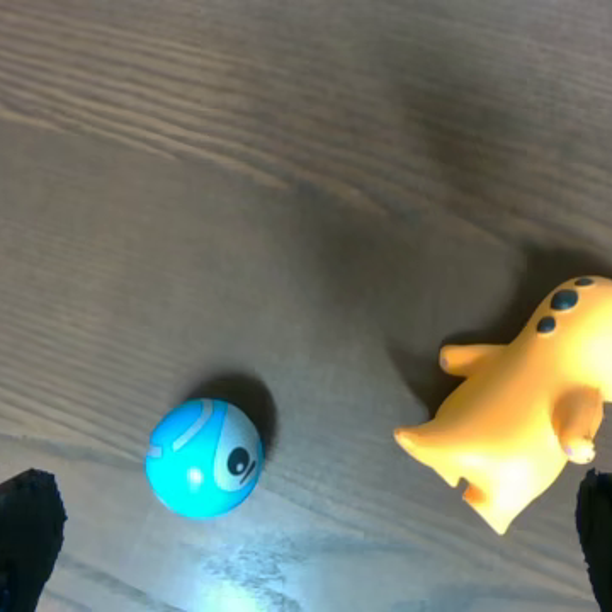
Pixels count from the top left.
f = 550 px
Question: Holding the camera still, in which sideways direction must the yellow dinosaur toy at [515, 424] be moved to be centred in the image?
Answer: Left

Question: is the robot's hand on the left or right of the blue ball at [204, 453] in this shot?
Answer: Right

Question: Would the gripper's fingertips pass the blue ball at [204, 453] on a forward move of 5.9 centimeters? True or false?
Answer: False

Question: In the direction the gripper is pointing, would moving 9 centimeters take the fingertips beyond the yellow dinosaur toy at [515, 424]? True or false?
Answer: False

